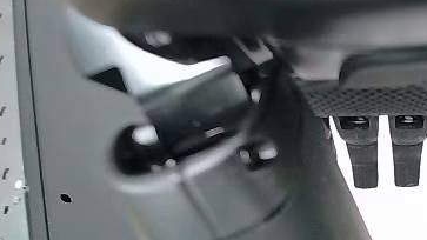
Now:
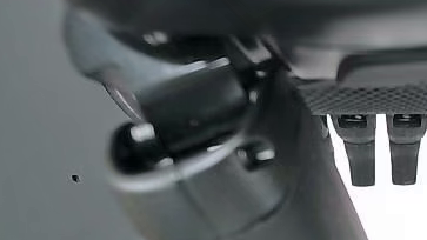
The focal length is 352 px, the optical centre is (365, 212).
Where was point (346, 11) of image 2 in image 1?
on the gripper
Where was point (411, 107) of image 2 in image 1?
on the gripper
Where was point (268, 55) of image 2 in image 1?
on the gripper
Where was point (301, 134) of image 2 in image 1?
on the gripper
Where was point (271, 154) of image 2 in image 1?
on the gripper
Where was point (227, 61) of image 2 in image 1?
on the gripper
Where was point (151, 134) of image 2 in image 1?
on the gripper
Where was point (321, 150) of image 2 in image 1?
on the gripper
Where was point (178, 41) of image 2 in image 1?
on the gripper
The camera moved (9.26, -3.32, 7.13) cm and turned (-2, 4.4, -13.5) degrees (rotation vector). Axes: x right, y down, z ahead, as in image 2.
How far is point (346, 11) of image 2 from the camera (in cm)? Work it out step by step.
Match in image 1: it moves with the camera, so can't triangulate
Estimated depth ≈ 4.7 cm
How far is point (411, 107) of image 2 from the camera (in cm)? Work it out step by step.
Match in image 1: it moves with the camera, so can't triangulate
Estimated depth ≈ 8.1 cm
